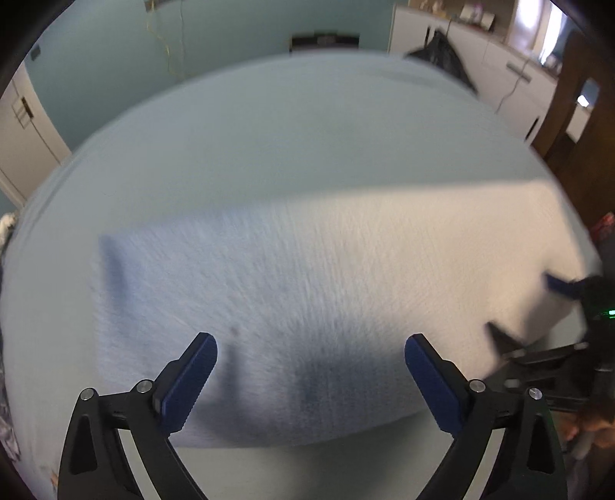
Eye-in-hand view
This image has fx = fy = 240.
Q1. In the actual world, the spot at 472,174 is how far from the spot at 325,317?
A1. Around 33.9 centimetres.

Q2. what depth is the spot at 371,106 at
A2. Roughly 37.5 centimetres from the viewpoint.

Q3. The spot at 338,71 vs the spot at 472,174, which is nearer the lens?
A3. Pretty sure it's the spot at 472,174.

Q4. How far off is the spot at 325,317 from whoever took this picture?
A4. The spot at 325,317 sits about 20.6 centimetres away.

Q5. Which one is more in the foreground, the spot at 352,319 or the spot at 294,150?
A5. Going with the spot at 352,319.

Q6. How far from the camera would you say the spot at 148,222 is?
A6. About 26.7 centimetres from the camera.

